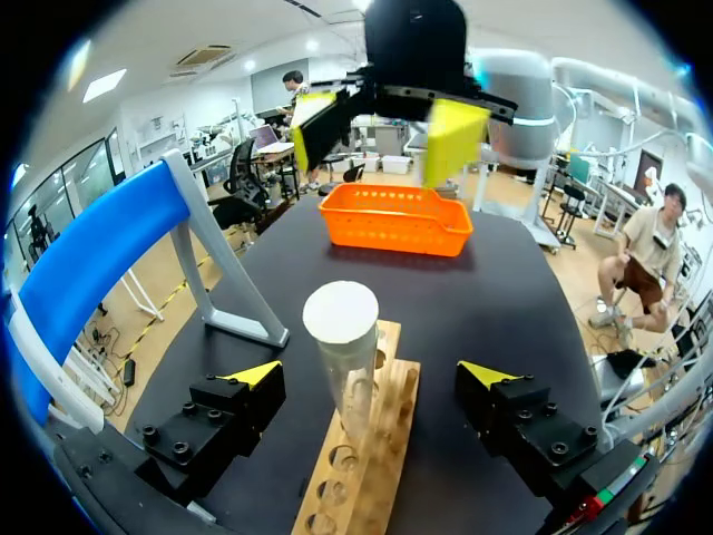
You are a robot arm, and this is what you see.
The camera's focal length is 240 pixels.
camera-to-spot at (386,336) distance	8.6 inches.
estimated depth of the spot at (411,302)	14.3 inches.
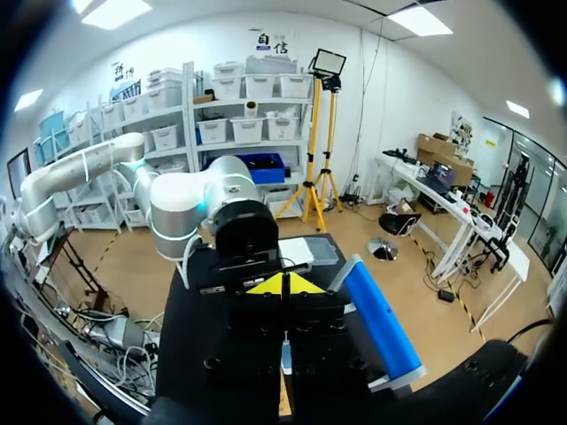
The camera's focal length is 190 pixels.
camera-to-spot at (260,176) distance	70.0 inches.
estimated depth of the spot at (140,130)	65.0 inches.
